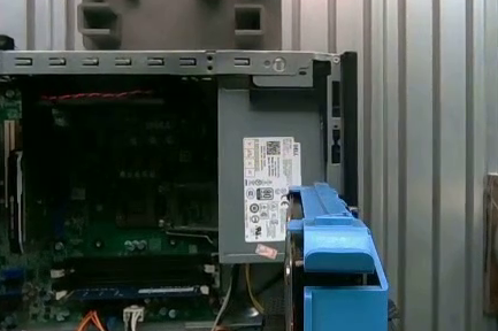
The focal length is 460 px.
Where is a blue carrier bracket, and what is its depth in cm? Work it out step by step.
Location: (346, 316)
Edge pixels: (304, 292), (387, 286)
Apparent size = √((387 − 304)² + (292 − 286)²) = 83 px
Physical size ≈ 2.0 cm
Distance = focal length × physical size ÷ apparent size = 460 × 2.0 ÷ 83 = 11.1 cm
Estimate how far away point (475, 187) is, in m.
0.522
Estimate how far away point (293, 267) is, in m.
0.117
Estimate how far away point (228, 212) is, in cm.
33.7
